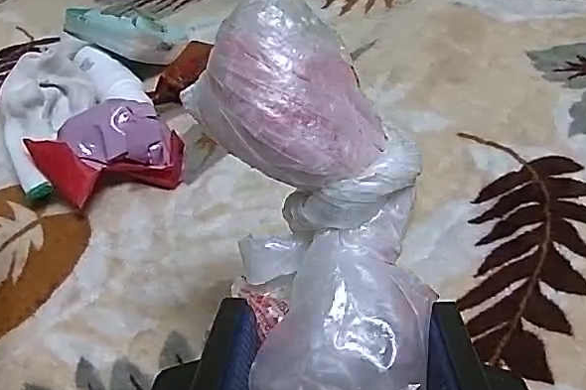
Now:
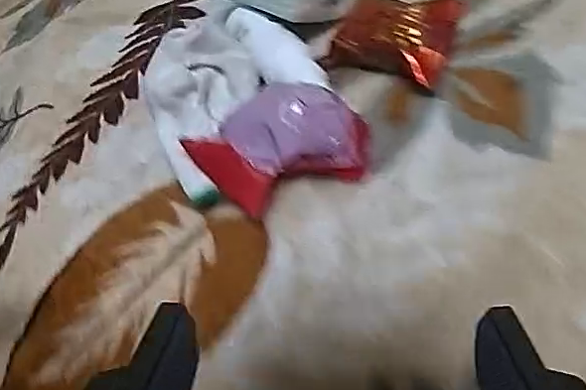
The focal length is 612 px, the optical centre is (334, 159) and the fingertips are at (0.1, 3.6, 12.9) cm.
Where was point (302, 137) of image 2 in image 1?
[127, 139]
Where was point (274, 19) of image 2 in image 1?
[115, 56]
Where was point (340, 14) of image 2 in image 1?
[171, 59]
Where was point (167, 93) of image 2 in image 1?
[17, 103]
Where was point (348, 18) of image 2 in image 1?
[178, 61]
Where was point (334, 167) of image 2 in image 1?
[151, 169]
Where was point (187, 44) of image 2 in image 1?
[40, 64]
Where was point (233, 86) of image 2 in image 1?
[74, 105]
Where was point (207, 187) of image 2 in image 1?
[41, 182]
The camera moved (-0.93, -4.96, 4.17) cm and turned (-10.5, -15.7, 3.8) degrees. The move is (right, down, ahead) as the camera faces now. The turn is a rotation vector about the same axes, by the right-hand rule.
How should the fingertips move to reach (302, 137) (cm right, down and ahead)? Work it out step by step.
Same point in image 1: (127, 139)
Lens distortion: small
Corrected for the turn = (127, 139) rotated by (10.5, 15.7, -3.8) degrees = (296, 36)
Disparity in y = 36 − 137 = -101 px
Pixels from centre = 36 − 159 = -123 px
Depth = (focal length × move down − pixels from centre × move ahead) / disparity = (612 × (-4.96) − (-123) × 4.17) / (-101) = (-3035.52 − (-512.91)) / (-101) = -2522.61 / (-101) = 25.0 cm
Right of the camera = (x − centre x) × depth / focal length = (302 − 334) × 25.0 / 612 = -1.3 cm
Down from the camera = (y − centre y) × depth / focal length = (137 − 159) × 25.0 / 612 = -0.9 cm
Offset = (right, down, depth) − fingertips = (-1.3, -0.9, 25.0) − (0.1, 3.6, 12.9) = (-1.4, -4.5, 12.1) cm
Would the fingertips close on that exact spot? no
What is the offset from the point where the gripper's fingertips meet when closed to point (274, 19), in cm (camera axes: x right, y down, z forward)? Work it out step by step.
Same point in image 1: (115, 56)
Lens distortion: large, but it has little effect on this depth
Corrected for the turn = (115, 56) rotated by (10.5, 15.7, -3.8) degrees = (276, -46)
Disparity in y = -46 − 19 = -65 px
Pixels from centre = -46 − 159 = -205 px
Depth = (focal length × move down − pixels from centre × move ahead) / disparity = (612 × (-4.96) − (-205) × 4.17) / (-65) = (-3035.52 − (-854.85)) / (-65) = -2180.67 / (-65) = 33.5 cm
Right of the camera ≈ -3.3 cm
Down from the camera ≈ -7.9 cm
Offset = (right, down, depth) − fingertips = (-3.3, -7.9, 33.5) − (0.1, 3.6, 12.9) = (-3.4, -11.5, 20.6) cm
Would the fingertips close on that exact spot? no
